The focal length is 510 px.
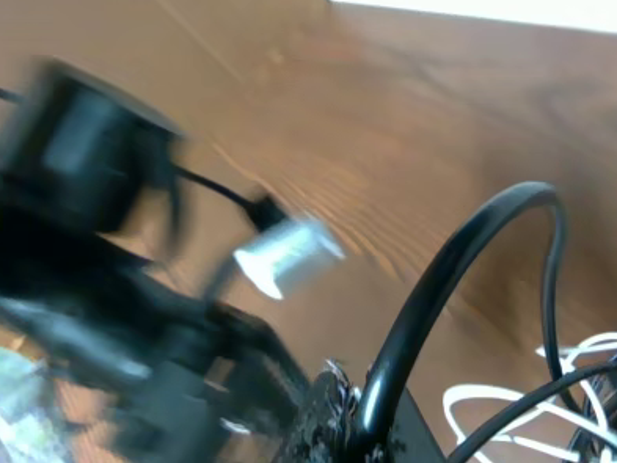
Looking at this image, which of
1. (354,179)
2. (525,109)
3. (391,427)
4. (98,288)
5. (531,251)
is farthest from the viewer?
(354,179)

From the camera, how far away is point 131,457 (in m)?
0.204

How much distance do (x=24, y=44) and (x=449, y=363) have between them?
688mm

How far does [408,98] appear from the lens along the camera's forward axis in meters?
0.659

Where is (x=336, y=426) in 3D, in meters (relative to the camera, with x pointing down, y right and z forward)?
(0.028, 0.004, 0.073)

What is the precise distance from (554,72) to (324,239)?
1.403ft

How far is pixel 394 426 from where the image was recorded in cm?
7.0

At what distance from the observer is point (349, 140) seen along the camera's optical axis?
69.1 cm

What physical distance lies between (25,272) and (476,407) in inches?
13.66

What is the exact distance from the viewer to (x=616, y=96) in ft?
1.563

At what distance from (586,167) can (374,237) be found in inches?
9.09

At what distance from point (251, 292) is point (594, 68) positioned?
0.470m

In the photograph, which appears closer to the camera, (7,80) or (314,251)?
(314,251)

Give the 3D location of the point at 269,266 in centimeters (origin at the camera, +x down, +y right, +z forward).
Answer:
(1.6, -1.8, 24.1)

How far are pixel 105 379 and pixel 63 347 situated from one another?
0.078 ft

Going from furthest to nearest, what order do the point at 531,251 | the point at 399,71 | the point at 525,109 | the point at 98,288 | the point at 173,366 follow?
the point at 399,71 > the point at 525,109 > the point at 531,251 > the point at 98,288 > the point at 173,366

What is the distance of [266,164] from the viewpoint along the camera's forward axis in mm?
783

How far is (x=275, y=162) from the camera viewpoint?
0.769 m

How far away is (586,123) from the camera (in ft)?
1.580

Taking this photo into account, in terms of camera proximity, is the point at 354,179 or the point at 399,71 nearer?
the point at 354,179

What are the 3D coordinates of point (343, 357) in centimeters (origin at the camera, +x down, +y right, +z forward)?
(12.9, 3.7, 52.3)

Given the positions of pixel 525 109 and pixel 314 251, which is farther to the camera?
pixel 525 109

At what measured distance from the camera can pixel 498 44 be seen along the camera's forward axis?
609 mm
